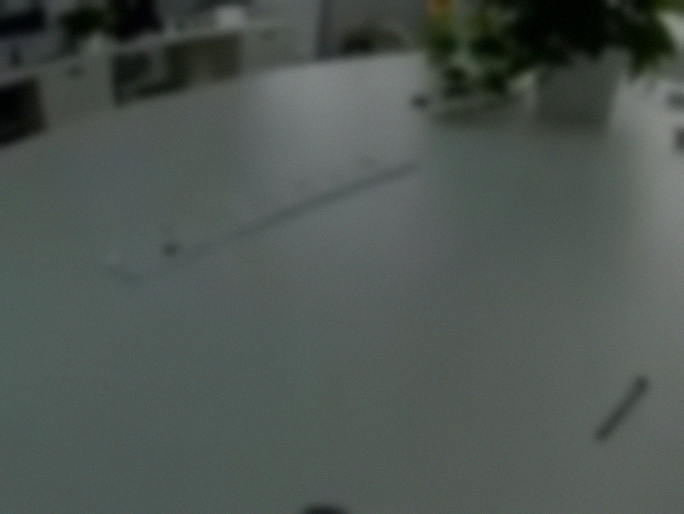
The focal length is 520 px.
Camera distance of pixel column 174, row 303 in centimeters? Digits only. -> 29.6
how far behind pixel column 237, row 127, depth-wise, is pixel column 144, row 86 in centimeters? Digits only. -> 305.4
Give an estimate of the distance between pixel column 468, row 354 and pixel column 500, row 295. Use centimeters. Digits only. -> 6.3
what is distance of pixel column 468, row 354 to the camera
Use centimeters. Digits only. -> 25.3
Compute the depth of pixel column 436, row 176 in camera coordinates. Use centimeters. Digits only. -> 47.5
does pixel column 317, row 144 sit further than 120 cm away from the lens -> No.
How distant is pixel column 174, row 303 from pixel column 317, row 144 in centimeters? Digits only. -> 31.3
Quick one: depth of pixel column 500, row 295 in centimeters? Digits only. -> 30.0
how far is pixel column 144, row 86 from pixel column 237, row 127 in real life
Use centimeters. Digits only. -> 356.7
